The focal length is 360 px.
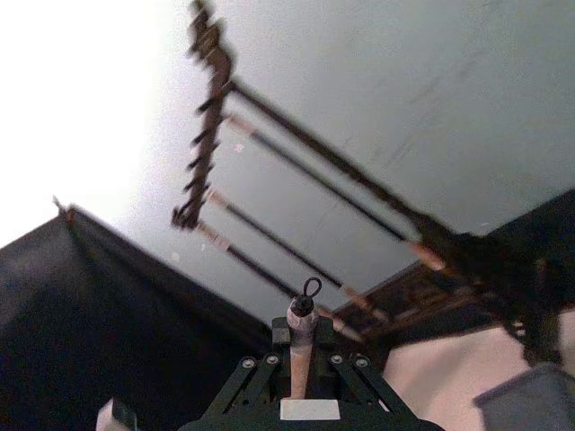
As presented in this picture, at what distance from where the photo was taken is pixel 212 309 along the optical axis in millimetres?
1131

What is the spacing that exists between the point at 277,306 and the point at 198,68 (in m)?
0.683

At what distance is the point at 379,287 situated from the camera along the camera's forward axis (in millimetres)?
371

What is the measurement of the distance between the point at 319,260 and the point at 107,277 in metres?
0.744

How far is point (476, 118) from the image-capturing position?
0.369m

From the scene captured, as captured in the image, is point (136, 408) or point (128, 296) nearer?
point (136, 408)

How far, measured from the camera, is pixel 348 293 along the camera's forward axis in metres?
0.389

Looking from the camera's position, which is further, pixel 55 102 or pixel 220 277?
pixel 220 277

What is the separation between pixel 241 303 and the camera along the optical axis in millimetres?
1118

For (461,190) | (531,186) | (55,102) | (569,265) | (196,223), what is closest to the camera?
(569,265)

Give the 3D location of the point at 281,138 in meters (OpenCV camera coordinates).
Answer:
(-0.006, -0.114, 0.521)

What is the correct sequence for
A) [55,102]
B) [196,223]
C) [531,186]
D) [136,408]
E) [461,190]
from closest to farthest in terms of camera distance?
1. [531,186]
2. [461,190]
3. [196,223]
4. [55,102]
5. [136,408]

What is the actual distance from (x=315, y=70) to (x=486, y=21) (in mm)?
179

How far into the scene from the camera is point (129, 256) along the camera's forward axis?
1.153 meters

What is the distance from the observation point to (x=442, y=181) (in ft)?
1.456

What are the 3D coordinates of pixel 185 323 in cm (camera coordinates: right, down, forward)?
(-31.2, 33.7, 110.0)

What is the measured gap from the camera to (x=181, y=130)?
0.634 meters

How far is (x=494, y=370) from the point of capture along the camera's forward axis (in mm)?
308

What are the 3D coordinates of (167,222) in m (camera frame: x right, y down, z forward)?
(-0.315, 0.017, 0.943)

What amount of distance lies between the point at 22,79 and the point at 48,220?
1.723 ft

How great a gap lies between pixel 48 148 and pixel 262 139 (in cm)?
94.1

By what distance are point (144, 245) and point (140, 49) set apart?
2.472ft
